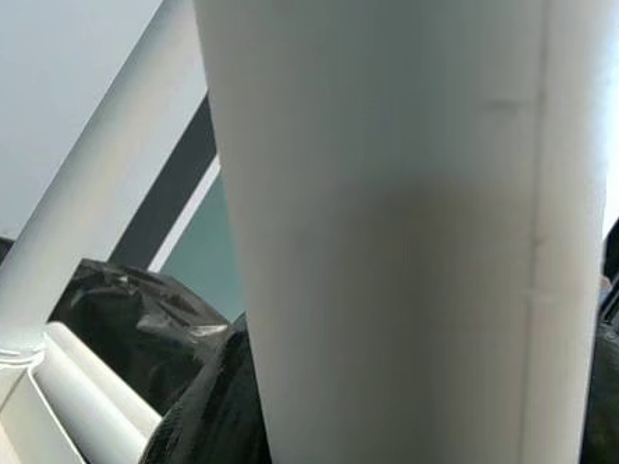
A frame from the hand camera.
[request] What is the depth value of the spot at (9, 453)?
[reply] 12 inches
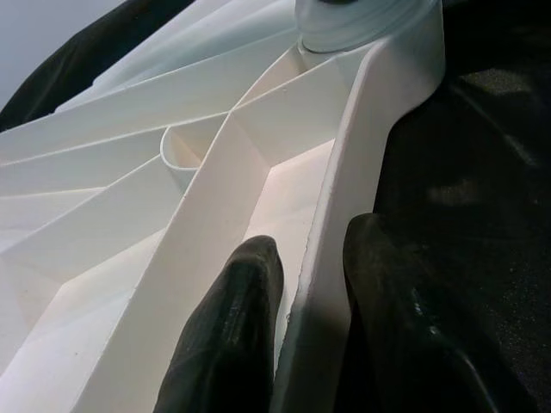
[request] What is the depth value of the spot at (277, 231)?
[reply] 5 inches
